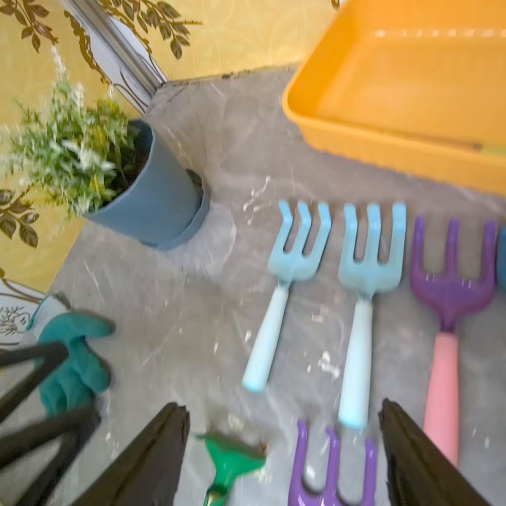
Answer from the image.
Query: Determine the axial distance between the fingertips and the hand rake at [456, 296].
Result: 15.3 centimeters
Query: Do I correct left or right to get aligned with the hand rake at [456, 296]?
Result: right
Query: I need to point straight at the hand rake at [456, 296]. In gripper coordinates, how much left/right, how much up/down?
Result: right: 16.2 centimeters and down: 5.8 centimeters
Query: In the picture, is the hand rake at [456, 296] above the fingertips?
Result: yes
